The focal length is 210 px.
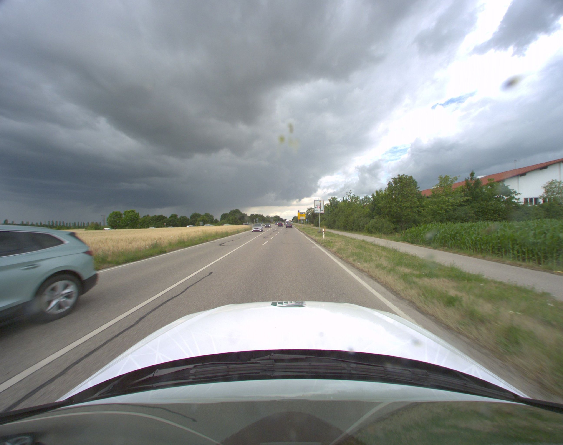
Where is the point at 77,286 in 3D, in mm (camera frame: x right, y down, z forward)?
(-3841, 1197, 3897)

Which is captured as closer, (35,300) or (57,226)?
(35,300)

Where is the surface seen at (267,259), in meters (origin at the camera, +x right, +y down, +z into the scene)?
(-0.73, 1.56, 8.66)

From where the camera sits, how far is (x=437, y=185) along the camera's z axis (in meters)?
25.5

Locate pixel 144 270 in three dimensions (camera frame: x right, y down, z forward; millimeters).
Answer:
(-4902, 1689, 7311)

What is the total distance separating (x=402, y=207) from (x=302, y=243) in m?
14.2

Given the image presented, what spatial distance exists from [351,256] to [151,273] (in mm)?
7165

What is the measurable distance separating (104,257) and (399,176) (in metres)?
25.5

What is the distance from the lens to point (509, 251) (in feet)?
30.7

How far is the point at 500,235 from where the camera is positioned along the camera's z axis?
8.88m

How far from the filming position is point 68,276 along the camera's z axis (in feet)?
12.2

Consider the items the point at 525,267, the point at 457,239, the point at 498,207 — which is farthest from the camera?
the point at 498,207

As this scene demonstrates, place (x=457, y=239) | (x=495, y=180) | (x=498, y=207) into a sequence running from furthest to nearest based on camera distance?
(x=495, y=180), (x=498, y=207), (x=457, y=239)

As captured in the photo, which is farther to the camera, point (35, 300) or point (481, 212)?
point (481, 212)

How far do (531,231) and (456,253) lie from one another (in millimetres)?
2614

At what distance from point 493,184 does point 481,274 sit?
28.8 meters

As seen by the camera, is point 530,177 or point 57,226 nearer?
point 57,226

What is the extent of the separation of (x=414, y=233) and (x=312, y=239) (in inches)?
324

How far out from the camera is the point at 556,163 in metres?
31.4

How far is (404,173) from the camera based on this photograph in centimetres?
2322

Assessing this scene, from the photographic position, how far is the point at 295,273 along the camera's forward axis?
6.28 metres

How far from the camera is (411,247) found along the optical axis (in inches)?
490

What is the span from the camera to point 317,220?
226 ft
